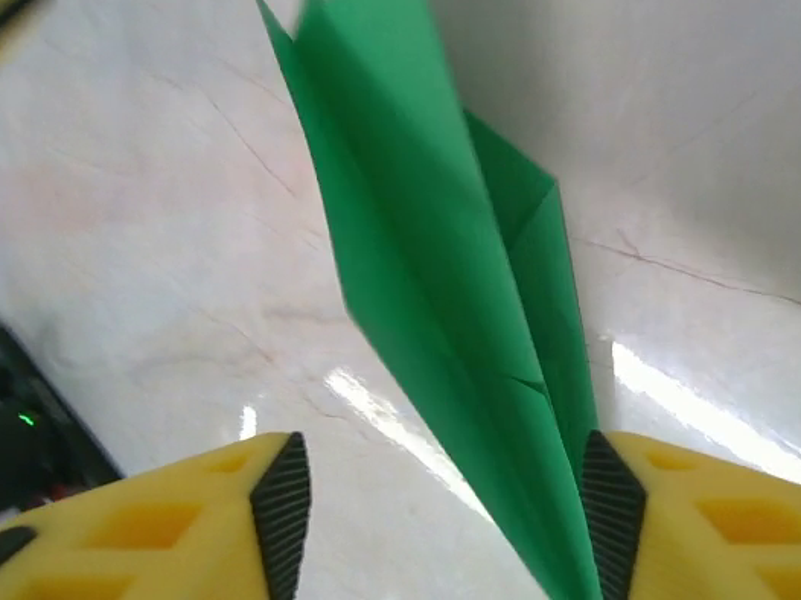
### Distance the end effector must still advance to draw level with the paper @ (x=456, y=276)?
Roughly 69 mm.

